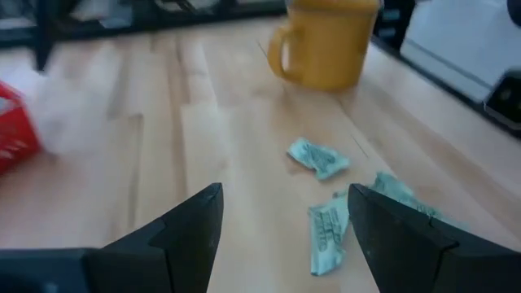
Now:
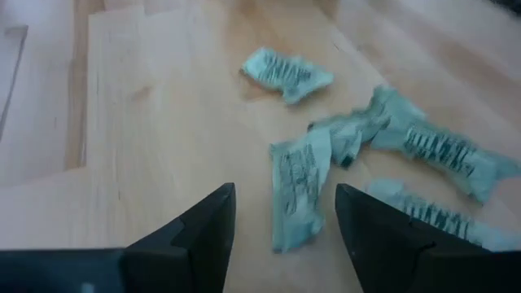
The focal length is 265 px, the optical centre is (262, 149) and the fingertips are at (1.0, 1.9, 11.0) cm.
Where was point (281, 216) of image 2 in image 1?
[316, 252]
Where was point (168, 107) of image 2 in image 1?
[239, 175]
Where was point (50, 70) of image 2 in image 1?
[160, 147]
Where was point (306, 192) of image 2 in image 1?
[333, 238]
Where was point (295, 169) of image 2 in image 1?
[326, 223]
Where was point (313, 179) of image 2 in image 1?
[337, 230]
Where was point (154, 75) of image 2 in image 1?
[227, 151]
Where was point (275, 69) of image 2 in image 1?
[311, 153]
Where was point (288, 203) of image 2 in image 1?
[321, 244]
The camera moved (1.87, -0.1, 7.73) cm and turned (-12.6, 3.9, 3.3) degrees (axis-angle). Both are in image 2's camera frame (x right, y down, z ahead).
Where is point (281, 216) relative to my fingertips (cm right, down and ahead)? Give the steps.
In image 1: (316, 252)
Lens distortion: small
With the camera's turn undone = (316, 252) rotated by (12.6, -3.9, -3.3) degrees = (299, 186)
Parallax in y = 186 - 216 = -30 px
Pixels from centre = 186 - 149 = 37 px
Depth = (focal length * move down - pixels from centre * move ahead) / parallax = (265 * (-0.1) - 37 * 7.73) / (-30) = (-26.5 - 286.01) / (-30) = -312.51 / (-30) = 10.4 cm
Right of the camera = (x - centre x) * depth / focal length = (281 - 262) * 10.4 / 265 = 0.7 cm
Down from the camera = (y - centre y) * depth / focal length = (216 - 149) * 10.4 / 265 = 2.6 cm
From the fingertips = (right, down, depth) - fingertips = (0.7, 2.6, 10.4) - (1.0, 1.9, 11.0) = (-0.3, 0.7, -0.6) cm
Between the fingers? yes
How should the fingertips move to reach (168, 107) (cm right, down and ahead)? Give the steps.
In image 1: (239, 175)
Lens distortion: small
With the camera's turn undone = (239, 175) rotated by (12.6, -3.9, -3.3) degrees = (220, 118)
Parallax in x = 220 - 168 = 52 px
Pixels from centre = 220 - 262 = -42 px
Depth = (focal length * move right - pixels from centre * move ahead) / parallax = (265 * 1.87 - (-42) * 7.73) / 52 = (495.55 - (-324.66)) / 52 = 820.21 / 52 = 15.8 cm
Right of the camera = (x - centre x) * depth / focal length = (168 - 262) * 15.8 / 265 = -5.6 cm
Down from the camera = (y - centre y) * depth / focal length = (107 - 149) * 15.8 / 265 = -2.5 cm
From the fingertips = (right, down, depth) - fingertips = (-5.6, -2.5, 15.8) - (1.0, 1.9, 11.0) = (-6.6, -4.4, 4.8) cm
Between the fingers? no
